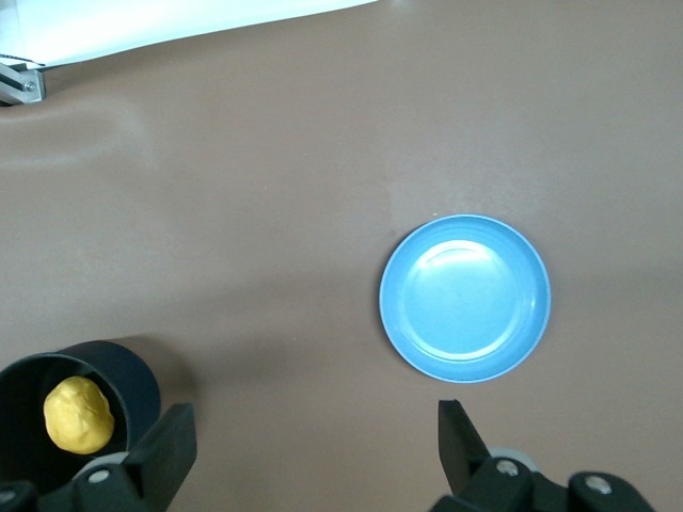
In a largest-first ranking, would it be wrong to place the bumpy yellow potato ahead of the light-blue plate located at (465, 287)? Yes
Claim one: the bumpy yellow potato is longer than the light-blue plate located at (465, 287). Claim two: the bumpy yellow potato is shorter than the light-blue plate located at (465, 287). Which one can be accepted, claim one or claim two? Claim two
